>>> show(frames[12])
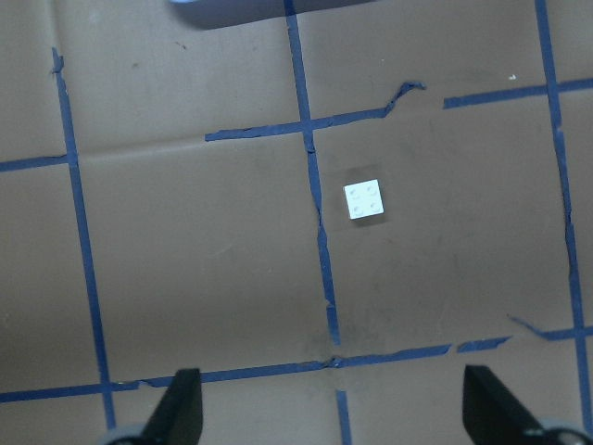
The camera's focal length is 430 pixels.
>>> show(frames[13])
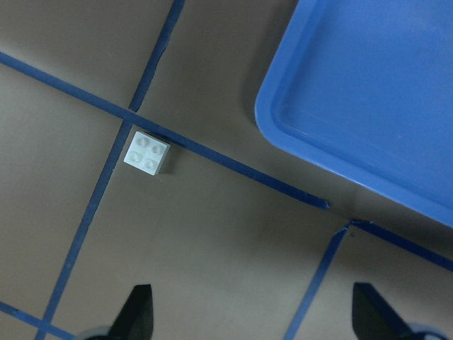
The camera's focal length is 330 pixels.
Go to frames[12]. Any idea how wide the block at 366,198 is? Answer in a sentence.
My estimate is 1.3 in.

